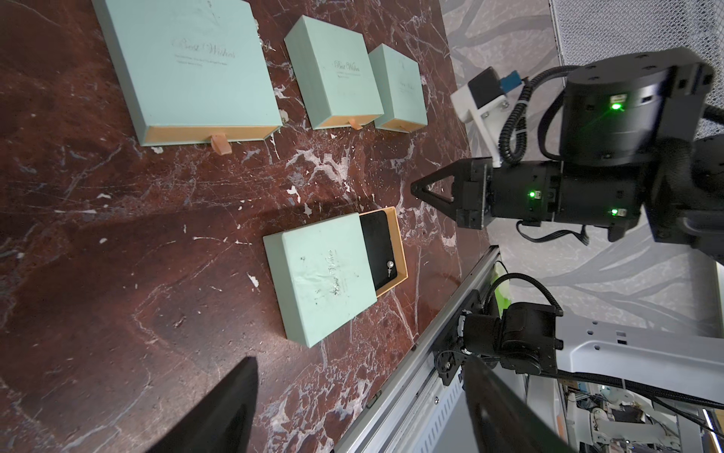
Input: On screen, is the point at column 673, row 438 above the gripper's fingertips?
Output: no
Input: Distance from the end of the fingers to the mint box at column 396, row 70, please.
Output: 36.6 centimetres
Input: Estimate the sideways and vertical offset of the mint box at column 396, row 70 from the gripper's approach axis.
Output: right: 5.0 centimetres / up: 11.0 centimetres
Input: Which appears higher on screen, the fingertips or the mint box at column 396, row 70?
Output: the mint box at column 396, row 70
